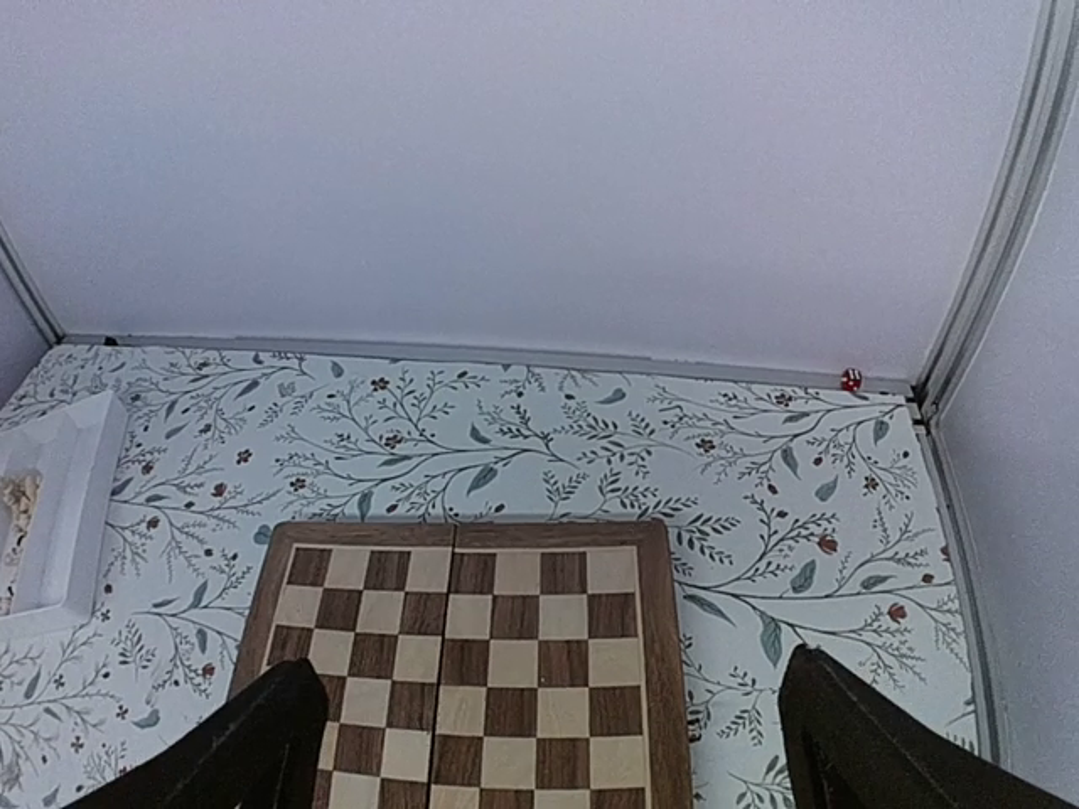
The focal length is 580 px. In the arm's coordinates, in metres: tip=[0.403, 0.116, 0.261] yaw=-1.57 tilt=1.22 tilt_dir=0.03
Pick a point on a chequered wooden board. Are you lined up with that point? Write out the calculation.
Chequered wooden board: pixel (481, 669)
Where the gripper would land if lowered straight down: (582, 803)
Offset right in the picture: about -0.057 m
Offset up in the picture: about 0.080 m
Picture right, in the arm's axes = (cos(yaw), sin(yaw)) = (cos(-1.57), sin(-1.57)) = (0.001, -1.000)
Picture up, in the arm's axes = (-sin(yaw), cos(yaw)) = (1.000, 0.001)
Move = offset right * picture right + offset up * picture up = -0.057 * (0.001, -1.000) + 0.080 * (1.000, 0.001) = (0.080, 0.057) m
Goal = tip + move = (0.403, 0.116) + (0.080, 0.057) = (0.483, 0.173) m
Distance to move = sqrt(0.080^2 + 0.057^2) = 0.098 m
Lined up (within 0.02 m)? 0.098 >= 0.02, so no
